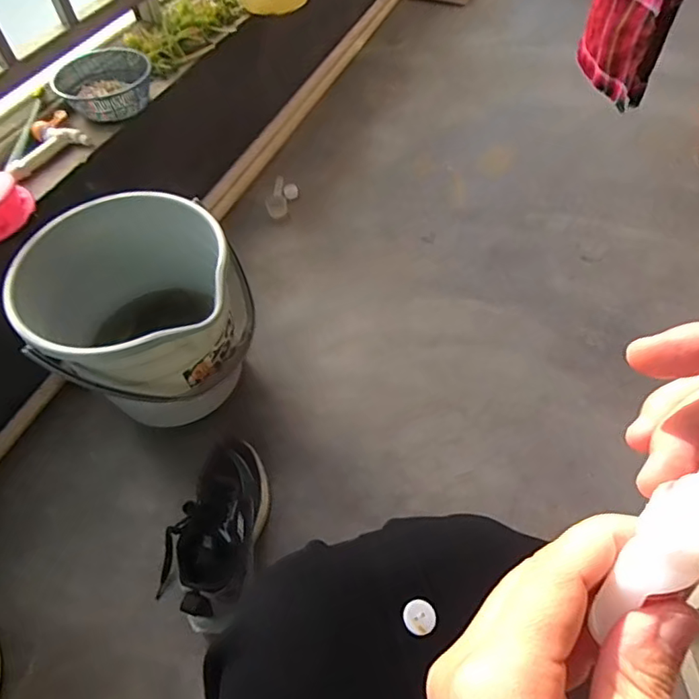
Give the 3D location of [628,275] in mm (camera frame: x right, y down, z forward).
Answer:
(545, -145, 1028)

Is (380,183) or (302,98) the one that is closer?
(380,183)

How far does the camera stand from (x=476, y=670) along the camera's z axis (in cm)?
14.7

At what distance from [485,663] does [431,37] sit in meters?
1.707

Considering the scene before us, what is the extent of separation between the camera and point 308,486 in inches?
31.48

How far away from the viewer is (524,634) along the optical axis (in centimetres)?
14.8

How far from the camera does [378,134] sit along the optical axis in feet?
4.217

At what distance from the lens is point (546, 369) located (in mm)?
882

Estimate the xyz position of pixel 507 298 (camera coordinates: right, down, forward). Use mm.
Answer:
(296, -95, 987)

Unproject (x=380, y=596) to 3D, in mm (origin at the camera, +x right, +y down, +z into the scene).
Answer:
(20, 159, 340)

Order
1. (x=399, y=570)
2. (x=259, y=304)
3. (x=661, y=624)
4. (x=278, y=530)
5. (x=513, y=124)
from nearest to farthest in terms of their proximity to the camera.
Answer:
1. (x=661, y=624)
2. (x=399, y=570)
3. (x=278, y=530)
4. (x=259, y=304)
5. (x=513, y=124)

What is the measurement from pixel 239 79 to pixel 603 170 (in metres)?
0.825

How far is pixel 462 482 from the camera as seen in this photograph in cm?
77.3

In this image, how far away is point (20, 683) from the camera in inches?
25.58

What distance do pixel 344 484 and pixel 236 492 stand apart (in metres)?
0.159

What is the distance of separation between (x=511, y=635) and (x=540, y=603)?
0.013 m

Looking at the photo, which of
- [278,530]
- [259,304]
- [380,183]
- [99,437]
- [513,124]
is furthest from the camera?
[513,124]

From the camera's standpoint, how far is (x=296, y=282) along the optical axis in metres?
1.043

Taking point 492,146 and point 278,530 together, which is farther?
point 492,146

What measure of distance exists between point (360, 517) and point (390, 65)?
122.8 centimetres

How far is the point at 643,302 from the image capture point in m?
1.007

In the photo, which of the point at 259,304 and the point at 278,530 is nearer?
the point at 278,530

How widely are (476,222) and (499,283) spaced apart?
0.562 feet
